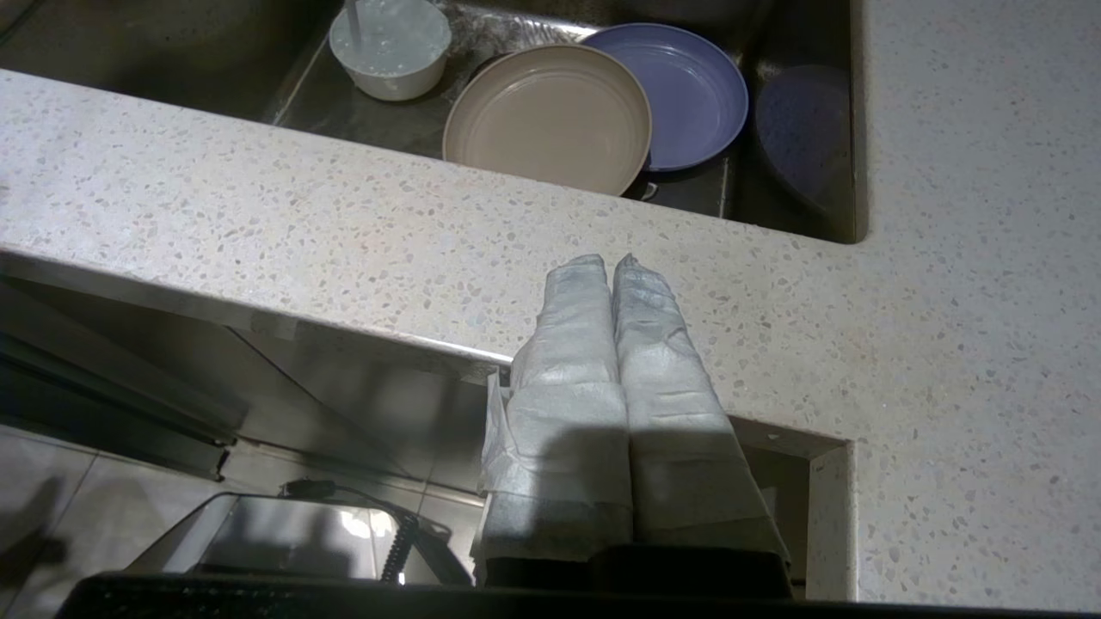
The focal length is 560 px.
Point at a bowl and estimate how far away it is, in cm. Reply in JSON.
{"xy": [391, 44], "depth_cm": 55.0}
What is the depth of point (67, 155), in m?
0.27
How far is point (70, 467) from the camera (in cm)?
98.4
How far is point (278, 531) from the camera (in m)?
0.72
